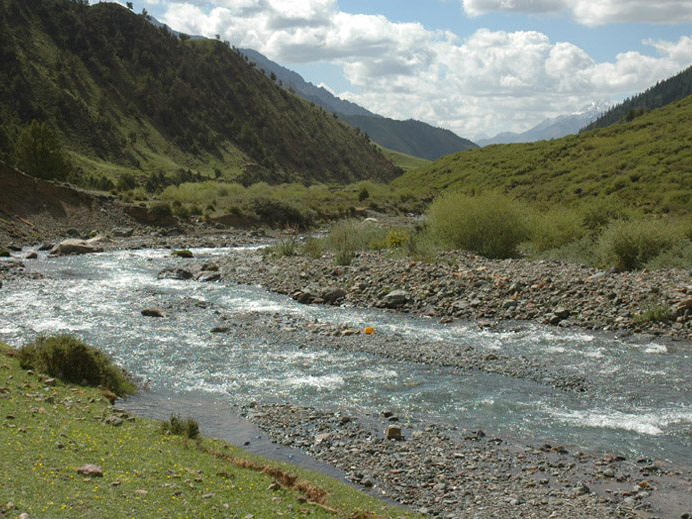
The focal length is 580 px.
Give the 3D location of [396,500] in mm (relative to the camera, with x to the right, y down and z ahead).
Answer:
(677, 3231, 7831)

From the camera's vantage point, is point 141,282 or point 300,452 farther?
point 141,282

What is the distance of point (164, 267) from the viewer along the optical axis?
2826cm

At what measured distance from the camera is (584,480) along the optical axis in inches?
329

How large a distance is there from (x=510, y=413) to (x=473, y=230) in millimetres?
17968

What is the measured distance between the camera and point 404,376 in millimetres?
13224

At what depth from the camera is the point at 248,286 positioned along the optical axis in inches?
956

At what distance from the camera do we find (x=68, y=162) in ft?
182

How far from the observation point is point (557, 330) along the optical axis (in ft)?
56.2

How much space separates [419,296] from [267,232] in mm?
27510

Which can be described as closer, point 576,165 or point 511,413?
point 511,413

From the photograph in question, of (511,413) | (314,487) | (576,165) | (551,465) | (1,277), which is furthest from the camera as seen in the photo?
(576,165)

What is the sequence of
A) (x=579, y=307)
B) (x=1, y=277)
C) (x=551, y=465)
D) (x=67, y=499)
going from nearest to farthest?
(x=67, y=499) → (x=551, y=465) → (x=579, y=307) → (x=1, y=277)

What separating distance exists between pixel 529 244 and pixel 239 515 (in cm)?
2479

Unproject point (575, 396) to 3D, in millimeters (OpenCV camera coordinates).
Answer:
(4702, 2808, 12006)

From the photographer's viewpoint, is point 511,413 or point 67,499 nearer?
point 67,499

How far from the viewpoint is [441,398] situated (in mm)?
11831

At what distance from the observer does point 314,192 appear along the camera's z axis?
2627 inches

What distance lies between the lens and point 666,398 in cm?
1187

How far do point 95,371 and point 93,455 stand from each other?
179 inches

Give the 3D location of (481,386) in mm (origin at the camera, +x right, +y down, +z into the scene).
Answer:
(2925, 2742, 12630)

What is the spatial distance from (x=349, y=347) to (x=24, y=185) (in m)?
31.1

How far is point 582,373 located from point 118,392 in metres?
10.1
